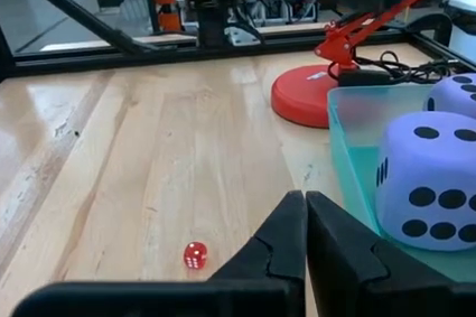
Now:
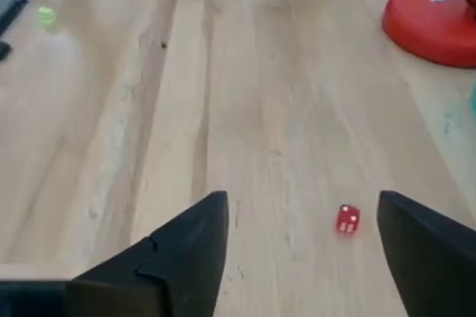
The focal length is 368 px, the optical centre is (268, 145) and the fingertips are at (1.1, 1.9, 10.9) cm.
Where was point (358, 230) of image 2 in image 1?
[203, 262]
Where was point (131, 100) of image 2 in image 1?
[34, 179]
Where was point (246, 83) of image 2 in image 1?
[141, 157]
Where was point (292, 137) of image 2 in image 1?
[169, 195]
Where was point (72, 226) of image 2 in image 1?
out of view
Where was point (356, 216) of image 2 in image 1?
[200, 251]
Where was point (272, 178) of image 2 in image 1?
[141, 230]
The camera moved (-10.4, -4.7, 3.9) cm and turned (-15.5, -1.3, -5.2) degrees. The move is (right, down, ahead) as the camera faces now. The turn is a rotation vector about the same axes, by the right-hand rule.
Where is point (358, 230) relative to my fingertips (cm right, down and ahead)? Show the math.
Match in image 1: (203, 262)
Lens distortion: small
Corrected for the turn = (203, 262) rotated by (15.5, 1.3, 5.2) degrees = (209, 153)
Shift in x = 209 − 358 = -149 px
Pixels from centre = 209 − 268 = -59 px
Depth = (focal length × move right − pixels from centre × move ahead) / shift = (368 × (-10.4) − (-59) × 3.9) / (-149) = (-3827.2 − (-230.1)) / (-149) = -3597.1 / (-149) = 24.1 cm
Right of the camera = (x − centre x) × depth / focal length = (358 − 268) × 24.1 / 368 = 5.9 cm
Down from the camera = (y − centre y) × depth / focal length = (230 − 145) × 24.1 / 368 = 5.6 cm
From the fingertips = (right, down, depth) − fingertips = (5.9, 5.6, 24.1) − (1.1, 1.9, 10.9) = (4.8, 3.7, 13.2) cm
Between the fingers? no
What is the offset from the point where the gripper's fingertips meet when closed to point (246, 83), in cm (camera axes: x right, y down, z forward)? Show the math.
Match in image 1: (141, 157)
Lens distortion: small
Corrected for the turn = (141, 157) rotated by (15.5, 1.3, 5.2) degrees = (150, 44)
Shift in x = 150 − 246 = -96 px
Pixels from centre = 150 − 268 = -118 px
Depth = (focal length × move right − pixels from centre × move ahead) / shift = (368 × (-10.4) − (-118) × 3.9) / (-96) = (-3827.2 − (-460.2)) / (-96) = -3367 / (-96) = 35.1 cm
Right of the camera = (x − centre x) × depth / focal length = (246 − 268) × 35.1 / 368 = -2.1 cm
Down from the camera = (y − centre y) × depth / focal length = (83 − 145) × 35.1 / 368 = -5.9 cm
From the fingertips = (right, down, depth) − fingertips = (-2.1, -5.9, 35.1) − (1.1, 1.9, 10.9) = (-3.2, -7.8, 24.2) cm
Between the fingers? no
